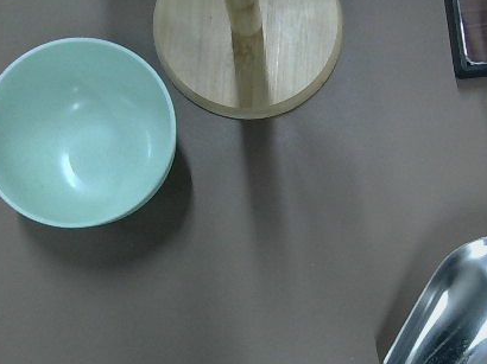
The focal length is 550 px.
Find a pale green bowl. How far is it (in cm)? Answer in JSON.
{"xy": [76, 127], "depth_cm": 41.9}
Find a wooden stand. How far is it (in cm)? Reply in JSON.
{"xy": [248, 37], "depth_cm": 42.8}
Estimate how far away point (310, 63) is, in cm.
43.1
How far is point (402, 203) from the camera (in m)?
0.430
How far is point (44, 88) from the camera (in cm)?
39.9
